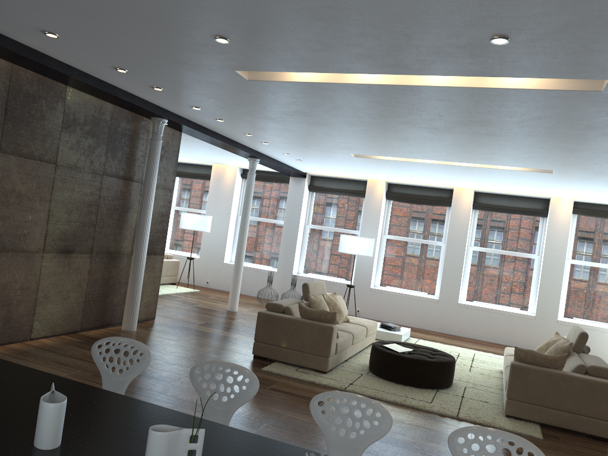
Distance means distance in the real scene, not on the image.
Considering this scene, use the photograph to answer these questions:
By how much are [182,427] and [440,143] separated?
535 cm

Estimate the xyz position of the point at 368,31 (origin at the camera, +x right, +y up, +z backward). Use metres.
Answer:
(0.42, 1.29, -3.46)

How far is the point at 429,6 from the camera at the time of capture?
2.99 meters

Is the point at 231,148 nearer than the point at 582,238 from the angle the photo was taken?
Yes

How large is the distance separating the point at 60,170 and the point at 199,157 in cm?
594

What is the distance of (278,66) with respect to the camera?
4461 mm

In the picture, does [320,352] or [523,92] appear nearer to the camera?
[523,92]

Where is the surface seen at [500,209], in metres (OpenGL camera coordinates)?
(4.02, 0.38, -10.74)

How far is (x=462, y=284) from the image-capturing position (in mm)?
11030

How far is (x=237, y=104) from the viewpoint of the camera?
6.08 metres

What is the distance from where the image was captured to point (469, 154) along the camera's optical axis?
23.2ft

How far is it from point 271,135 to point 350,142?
1.20 metres

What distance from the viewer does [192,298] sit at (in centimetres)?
1077

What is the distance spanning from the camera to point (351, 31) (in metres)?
3.51

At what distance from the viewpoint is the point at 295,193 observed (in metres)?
12.1

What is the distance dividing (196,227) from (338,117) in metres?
6.34

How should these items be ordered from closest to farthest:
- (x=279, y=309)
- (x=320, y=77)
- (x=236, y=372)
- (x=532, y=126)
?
(x=320, y=77) < (x=532, y=126) < (x=236, y=372) < (x=279, y=309)

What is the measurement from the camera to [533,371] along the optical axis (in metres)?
5.42

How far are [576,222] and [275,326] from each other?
278 inches

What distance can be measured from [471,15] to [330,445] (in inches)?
98.1

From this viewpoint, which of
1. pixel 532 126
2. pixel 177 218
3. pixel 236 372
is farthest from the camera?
pixel 177 218

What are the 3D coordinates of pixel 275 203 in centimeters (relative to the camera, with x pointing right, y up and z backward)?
(-69, 58, -1268)

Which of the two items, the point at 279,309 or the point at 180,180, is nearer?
the point at 279,309
